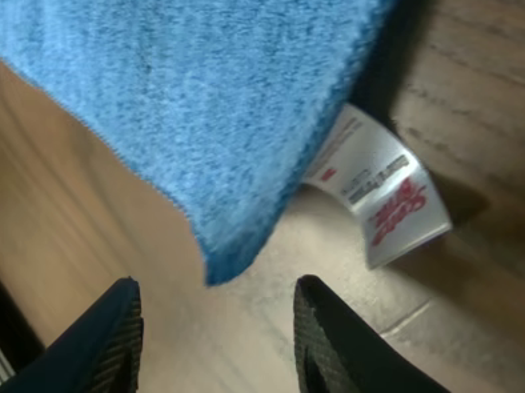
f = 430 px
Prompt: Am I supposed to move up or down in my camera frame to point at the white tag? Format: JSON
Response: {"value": "up"}

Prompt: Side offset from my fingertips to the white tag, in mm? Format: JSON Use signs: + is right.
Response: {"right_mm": 35}

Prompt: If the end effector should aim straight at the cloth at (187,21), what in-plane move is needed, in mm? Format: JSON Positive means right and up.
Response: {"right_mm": -7, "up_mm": 53}

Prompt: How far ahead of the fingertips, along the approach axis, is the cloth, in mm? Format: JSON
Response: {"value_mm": 56}

